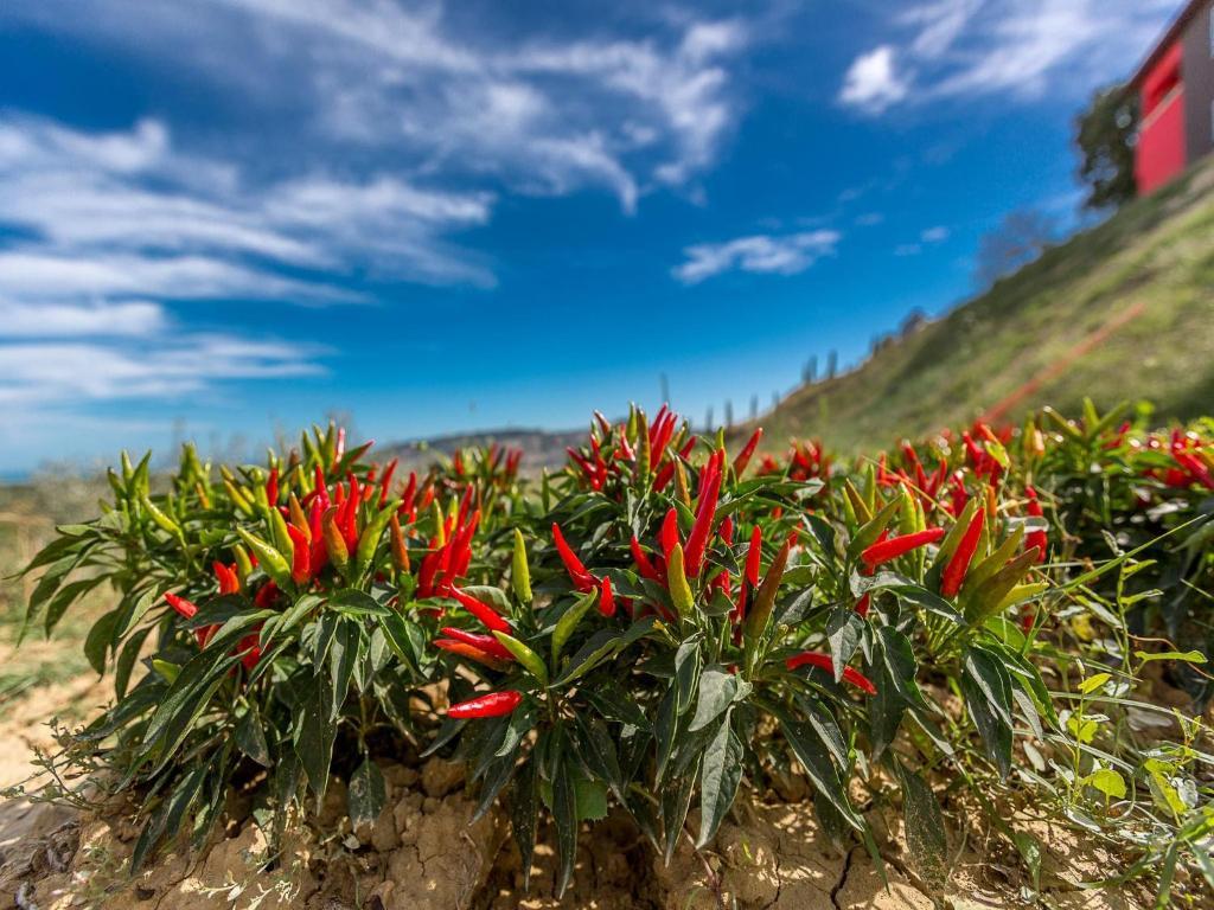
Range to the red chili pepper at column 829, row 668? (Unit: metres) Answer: 0.423 m, roughly.
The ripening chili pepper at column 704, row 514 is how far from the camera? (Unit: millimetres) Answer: It's roughly 406 mm from the lens.
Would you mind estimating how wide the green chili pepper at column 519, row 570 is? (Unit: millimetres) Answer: Approximately 11 mm.
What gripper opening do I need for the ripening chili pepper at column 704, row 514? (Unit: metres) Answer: 0.010 m wide.
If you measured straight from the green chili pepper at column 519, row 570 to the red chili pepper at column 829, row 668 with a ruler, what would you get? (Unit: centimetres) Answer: My estimate is 17.6 cm.
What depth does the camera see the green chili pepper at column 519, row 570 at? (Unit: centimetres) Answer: Roughly 43.9 cm.
